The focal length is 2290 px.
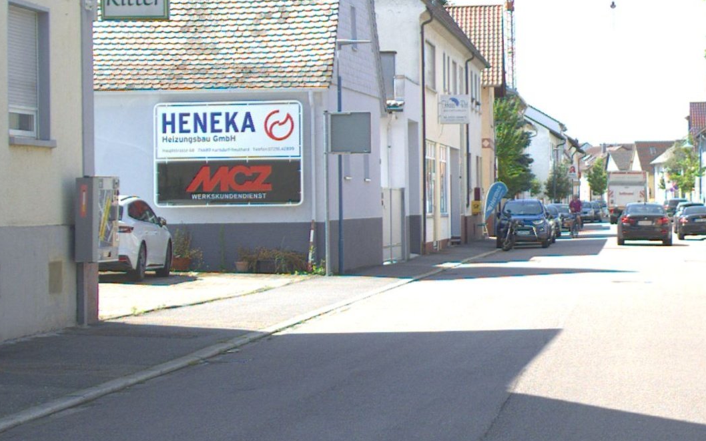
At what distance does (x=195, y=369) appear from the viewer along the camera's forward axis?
73.0 ft

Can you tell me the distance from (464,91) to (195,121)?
959 inches

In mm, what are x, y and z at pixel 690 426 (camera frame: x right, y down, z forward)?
(2299, 1396, 15498)

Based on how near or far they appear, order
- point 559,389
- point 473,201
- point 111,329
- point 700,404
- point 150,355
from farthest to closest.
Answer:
point 473,201 > point 111,329 > point 150,355 > point 559,389 > point 700,404

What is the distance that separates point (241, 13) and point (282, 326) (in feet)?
69.4

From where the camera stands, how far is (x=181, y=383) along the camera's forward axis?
2034 cm

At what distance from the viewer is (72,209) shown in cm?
2695

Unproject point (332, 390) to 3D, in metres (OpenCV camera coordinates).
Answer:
(-0.17, 1.41, 19.13)

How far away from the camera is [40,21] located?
26.3 m

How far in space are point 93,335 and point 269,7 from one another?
932 inches

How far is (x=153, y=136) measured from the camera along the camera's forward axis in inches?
1884

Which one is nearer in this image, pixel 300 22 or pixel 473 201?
pixel 300 22

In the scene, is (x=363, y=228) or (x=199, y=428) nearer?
(x=199, y=428)

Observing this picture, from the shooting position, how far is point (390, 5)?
176ft

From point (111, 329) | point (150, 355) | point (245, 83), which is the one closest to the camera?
point (150, 355)

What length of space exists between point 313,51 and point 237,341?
22.7 m

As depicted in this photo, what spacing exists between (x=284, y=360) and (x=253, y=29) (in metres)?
26.2

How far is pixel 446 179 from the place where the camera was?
223 ft

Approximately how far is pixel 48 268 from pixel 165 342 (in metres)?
1.74

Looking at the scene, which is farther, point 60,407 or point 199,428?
point 60,407

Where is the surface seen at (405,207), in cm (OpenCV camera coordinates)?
(129, -32, 5643)

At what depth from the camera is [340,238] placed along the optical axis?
47196 millimetres

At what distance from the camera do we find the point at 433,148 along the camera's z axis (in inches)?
2528
